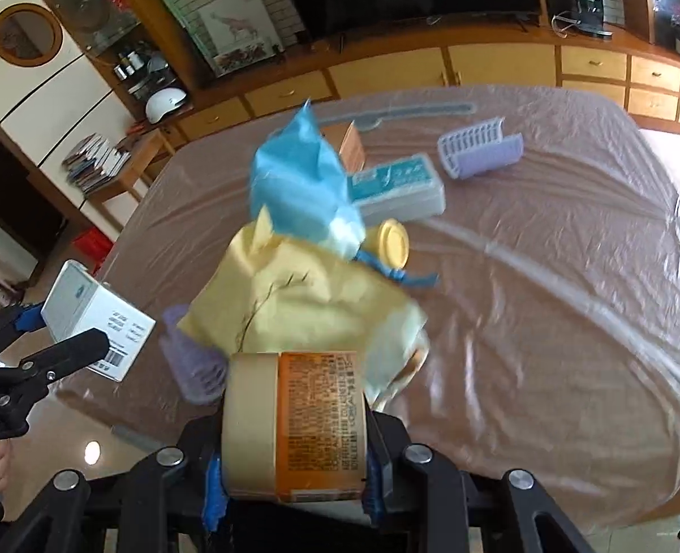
[request] Which of these two is further from the camera: the crumpled yellow wrapper at pixel (x=311, y=306), the small brown box at pixel (x=351, y=145)?
[reply] It would be the small brown box.
[request] Which of these two is further from the camera: the yellow lid at pixel (x=394, y=244), the surface at (x=481, y=334)?
[reply] It would be the yellow lid at pixel (x=394, y=244).
[request] Which of these two is further from the camera: the blue wrapper at pixel (x=300, y=187), the beige lid at pixel (x=251, y=427)?
[reply] It would be the blue wrapper.
[request] Which of these two is further from the camera: the table at pixel (x=566, y=278), the lavender ribbed tray at pixel (x=481, y=148)?
[reply] It would be the lavender ribbed tray.
[request] Which of these two is further from the camera: the surface at (x=378, y=500), the surface at (x=85, y=376)?
[reply] It would be the surface at (x=85, y=376).
[request] What is the depth value of the teal-labelled box at pixel (x=396, y=187) (cm)? A rough figure will do.
[reply] 27 centimetres or so.
